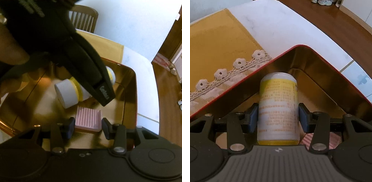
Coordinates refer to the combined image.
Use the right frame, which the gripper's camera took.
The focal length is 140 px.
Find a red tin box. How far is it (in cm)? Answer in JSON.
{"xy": [341, 76], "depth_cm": 14.6}
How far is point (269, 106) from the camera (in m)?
0.12
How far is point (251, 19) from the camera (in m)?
0.29
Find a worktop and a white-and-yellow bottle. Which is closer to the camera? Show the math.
Worktop: pixel (283, 23), depth ~ 28.7 cm
White-and-yellow bottle: pixel (277, 106), depth ~ 12.3 cm
Depths: 12.3 < 28.7
Closer to the camera: white-and-yellow bottle
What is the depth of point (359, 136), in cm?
6.1
